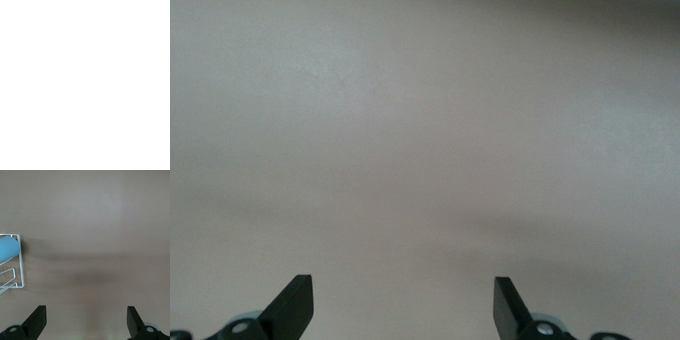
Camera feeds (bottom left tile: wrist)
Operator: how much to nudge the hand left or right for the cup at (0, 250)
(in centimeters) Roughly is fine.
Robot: Left 29 cm.
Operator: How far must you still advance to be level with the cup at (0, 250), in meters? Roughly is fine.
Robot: 0.27 m.
